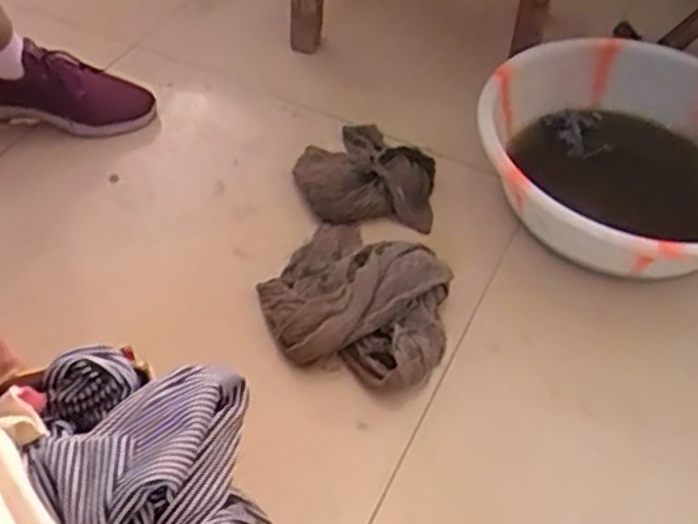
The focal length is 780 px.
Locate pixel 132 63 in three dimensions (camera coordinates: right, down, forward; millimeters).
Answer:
(-299, -275, 1083)

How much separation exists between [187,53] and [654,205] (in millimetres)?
684

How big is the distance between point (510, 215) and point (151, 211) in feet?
1.342

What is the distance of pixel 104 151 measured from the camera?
3.007 feet

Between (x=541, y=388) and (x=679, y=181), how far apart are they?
0.431 metres

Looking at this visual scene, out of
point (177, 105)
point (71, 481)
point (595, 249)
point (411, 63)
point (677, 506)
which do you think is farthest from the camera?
point (411, 63)

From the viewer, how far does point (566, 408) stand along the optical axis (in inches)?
28.36

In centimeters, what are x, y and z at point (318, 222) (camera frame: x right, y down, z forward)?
(-3.3, -4.4, 85.8)

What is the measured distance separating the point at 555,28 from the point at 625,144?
0.264m

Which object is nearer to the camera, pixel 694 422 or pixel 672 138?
pixel 694 422

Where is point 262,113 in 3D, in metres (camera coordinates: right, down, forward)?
(-0.110, -0.189, 0.990)

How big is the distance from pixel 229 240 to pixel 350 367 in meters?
0.210

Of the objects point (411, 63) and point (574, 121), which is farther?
point (411, 63)

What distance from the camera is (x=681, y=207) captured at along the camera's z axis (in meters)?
1.003

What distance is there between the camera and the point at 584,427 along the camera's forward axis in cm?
70.8

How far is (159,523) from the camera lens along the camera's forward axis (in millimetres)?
393

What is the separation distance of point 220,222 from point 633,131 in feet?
1.957

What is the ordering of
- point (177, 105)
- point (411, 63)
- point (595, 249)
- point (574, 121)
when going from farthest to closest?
point (411, 63), point (177, 105), point (574, 121), point (595, 249)

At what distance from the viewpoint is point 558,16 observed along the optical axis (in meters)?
1.261

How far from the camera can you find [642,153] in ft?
3.489

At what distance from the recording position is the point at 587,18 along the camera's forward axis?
4.001ft

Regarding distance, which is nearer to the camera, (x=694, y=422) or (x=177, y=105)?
(x=694, y=422)

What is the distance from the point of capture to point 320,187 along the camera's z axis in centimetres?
87.3
